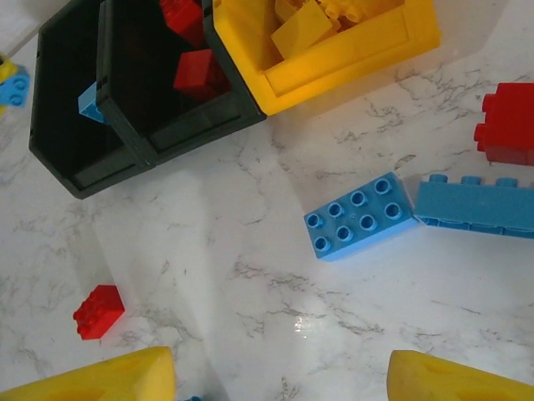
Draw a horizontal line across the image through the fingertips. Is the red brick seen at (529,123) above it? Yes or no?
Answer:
yes
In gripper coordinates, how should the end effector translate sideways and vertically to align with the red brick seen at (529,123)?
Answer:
right: 11.6 cm, up: 4.3 cm
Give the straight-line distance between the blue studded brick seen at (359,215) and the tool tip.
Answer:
approx. 14.7 cm
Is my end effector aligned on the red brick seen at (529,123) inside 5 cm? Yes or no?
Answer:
no
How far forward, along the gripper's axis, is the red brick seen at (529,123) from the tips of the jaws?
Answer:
approx. 10.9 cm
